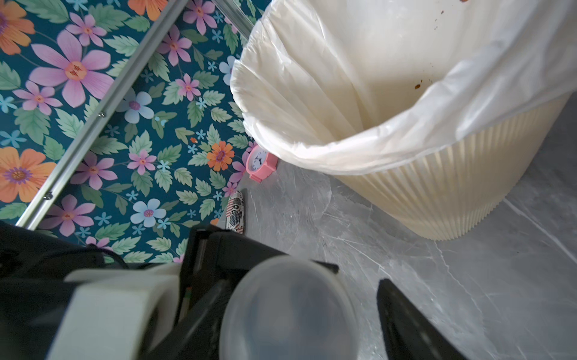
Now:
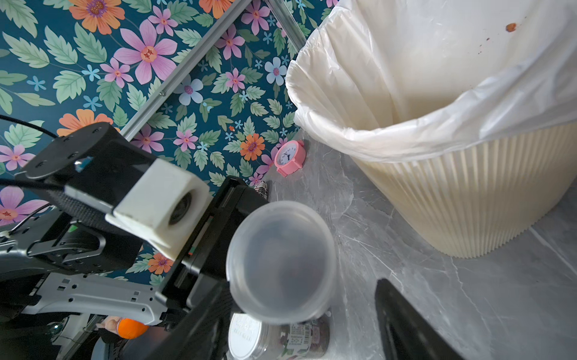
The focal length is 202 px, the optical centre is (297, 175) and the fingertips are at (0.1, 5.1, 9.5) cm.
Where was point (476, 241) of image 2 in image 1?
[456, 222]
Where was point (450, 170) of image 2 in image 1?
[424, 171]
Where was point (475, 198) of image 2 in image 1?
[453, 192]
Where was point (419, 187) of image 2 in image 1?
[393, 191]
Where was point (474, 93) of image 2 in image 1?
[445, 85]
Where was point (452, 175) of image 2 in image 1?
[428, 176]
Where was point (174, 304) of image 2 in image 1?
out of view
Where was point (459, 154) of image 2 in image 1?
[433, 156]
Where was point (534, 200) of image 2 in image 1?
[507, 176]
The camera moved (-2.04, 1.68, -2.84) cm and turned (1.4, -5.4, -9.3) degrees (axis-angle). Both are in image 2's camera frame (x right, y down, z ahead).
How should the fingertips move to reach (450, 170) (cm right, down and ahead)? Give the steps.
Match in image 1: (424, 171)
Lens distortion: small
With the camera's turn undone = (424, 171) rotated by (-1.4, 5.4, 9.3) degrees = (451, 199)
Shift in y = 199 - 170 = 29 px
Pixels from centre = 199 - 175 = 24 px
Depth = (focal length * move down - pixels from centre * move ahead) / shift = (202 * 1.68 - 24 * (-2.84)) / 29 = (339.36 - (-68.16)) / 29 = 407.52 / 29 = 14.1 cm
Right of the camera = (x - centre x) * depth / focal length = (450 - 297) * 14.1 / 202 = 10.7 cm
Down from the camera = (y - centre y) * depth / focal length = (170 - 175) * 14.1 / 202 = -0.3 cm
From the fingertips = (right, down, depth) - fingertips = (10.7, -0.3, 14.1) - (0.1, 5.1, 9.5) = (10.6, -5.4, 4.6) cm
Between the fingers? no
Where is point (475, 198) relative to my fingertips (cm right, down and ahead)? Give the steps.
Match in image 1: (453, 192)
Lens distortion: small
With the camera's turn undone = (453, 192) rotated by (-1.4, 5.4, 9.3) degrees = (481, 227)
Shift in y = 227 - 198 = 29 px
Pixels from centre = 227 - 175 = 52 px
Depth = (focal length * move down - pixels from centre * move ahead) / shift = (202 * 1.68 - 52 * (-2.84)) / 29 = (339.36 - (-147.68)) / 29 = 487.04 / 29 = 16.8 cm
Right of the camera ~ 14.7 cm
Down from the camera ~ 1.8 cm
From the fingertips = (right, down, depth) - fingertips = (14.7, 1.8, 16.8) - (0.1, 5.1, 9.5) = (14.6, -3.3, 7.3) cm
Between the fingers? no
